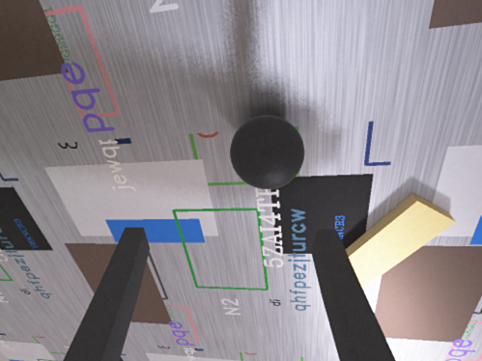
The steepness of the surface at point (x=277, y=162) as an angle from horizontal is 23 deg.
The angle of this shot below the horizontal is 54 deg.
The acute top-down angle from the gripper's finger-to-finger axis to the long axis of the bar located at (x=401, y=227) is 63 deg.
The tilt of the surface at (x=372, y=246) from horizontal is 1 deg.
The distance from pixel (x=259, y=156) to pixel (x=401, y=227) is 12.5 cm.
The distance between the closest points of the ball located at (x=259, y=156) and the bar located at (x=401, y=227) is 8.4 cm.
